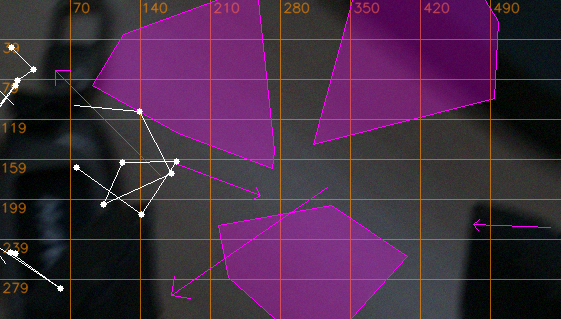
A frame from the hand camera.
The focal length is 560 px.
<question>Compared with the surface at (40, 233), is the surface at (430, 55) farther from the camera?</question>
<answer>Yes.</answer>
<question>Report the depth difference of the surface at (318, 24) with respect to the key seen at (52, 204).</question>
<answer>The distance from the camera to the surface at (318, 24) minus the distance to the key seen at (52, 204) comes out to 4.7 centimetres.</answer>
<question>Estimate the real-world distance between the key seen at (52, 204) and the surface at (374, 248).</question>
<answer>From the key seen at (52, 204) to the surface at (374, 248) it is 10.9 centimetres.</answer>
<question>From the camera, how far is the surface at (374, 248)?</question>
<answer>The z-distance from the camera to the surface at (374, 248) is 19.5 centimetres.</answer>
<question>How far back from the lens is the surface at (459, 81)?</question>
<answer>From the look of it, the surface at (459, 81) is 21.5 centimetres from the camera.</answer>
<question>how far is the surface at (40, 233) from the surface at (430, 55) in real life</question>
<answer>The direct distance between the surface at (430, 55) and the surface at (40, 233) works out to 15.2 centimetres.</answer>
